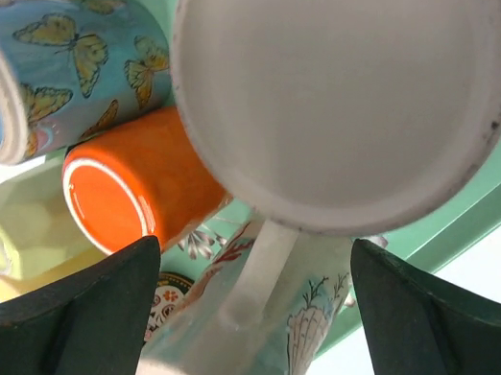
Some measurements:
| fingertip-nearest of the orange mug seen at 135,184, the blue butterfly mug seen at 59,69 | orange mug |
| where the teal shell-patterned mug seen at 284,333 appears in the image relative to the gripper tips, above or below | below |
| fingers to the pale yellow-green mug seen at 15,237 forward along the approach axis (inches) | 2.6 |
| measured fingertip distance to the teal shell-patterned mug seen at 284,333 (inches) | 2.5 |
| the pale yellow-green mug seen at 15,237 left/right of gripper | left |
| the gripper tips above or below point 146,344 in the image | above |
